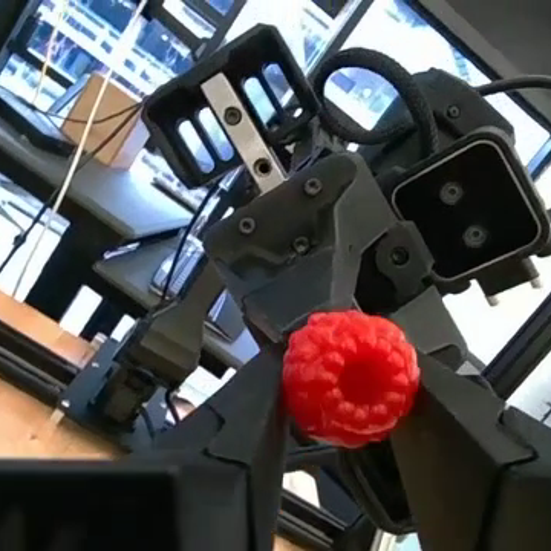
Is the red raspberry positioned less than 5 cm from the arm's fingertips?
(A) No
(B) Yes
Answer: B
